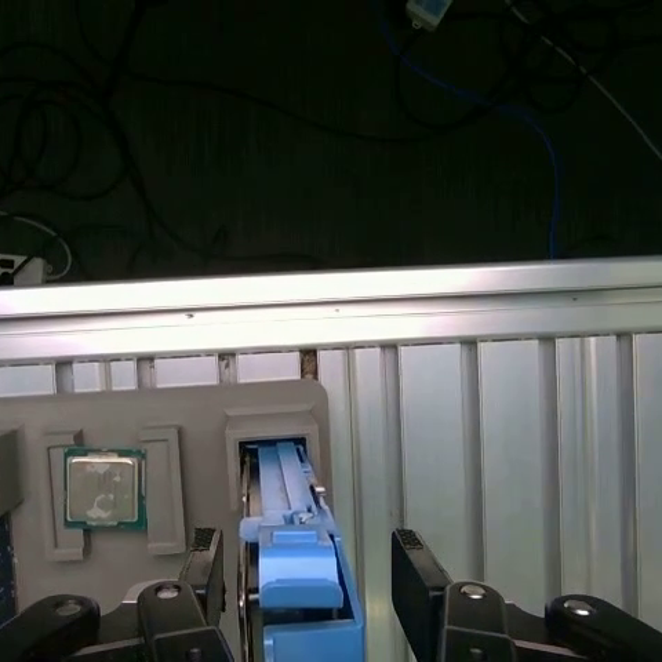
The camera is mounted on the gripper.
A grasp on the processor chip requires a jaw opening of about 3.7 cm.
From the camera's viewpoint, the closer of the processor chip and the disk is the disk.
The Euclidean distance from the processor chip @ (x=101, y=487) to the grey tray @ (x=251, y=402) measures 7.9 cm.
